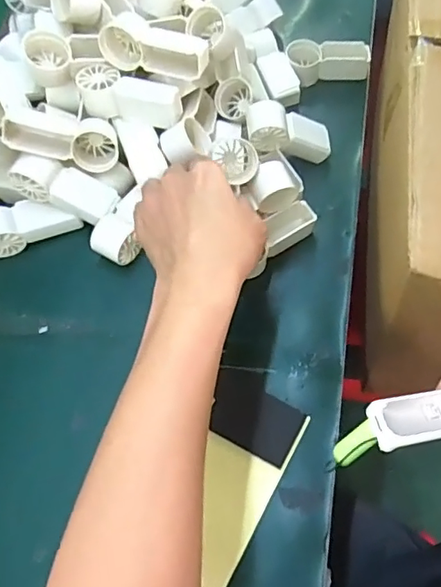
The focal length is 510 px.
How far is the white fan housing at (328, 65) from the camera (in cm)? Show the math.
Edge pixels: (290, 63), (370, 53)
Real span: about 9.3 cm
Apparent span = sqrt((370 - 290)^2 + (63 - 53)^2) = 81 px
Depth = focal length * real span / apparent span = 510 * 9.3 / 81 = 58.6 cm
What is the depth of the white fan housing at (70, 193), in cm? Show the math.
Edge pixels: (11, 167), (113, 208)
Real span: about 10.2 cm
Apparent span = sqrt((113 - 11)^2 + (208 - 167)^2) = 110 px
Depth = focal length * real span / apparent span = 510 * 10.2 / 110 = 47.3 cm
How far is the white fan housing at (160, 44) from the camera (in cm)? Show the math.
Edge pixels: (100, 31), (204, 70)
Real span: about 10.2 cm
Apparent span = sqrt((204 - 100)^2 + (70 - 31)^2) = 111 px
Depth = focal length * real span / apparent span = 510 * 10.2 / 111 = 46.9 cm
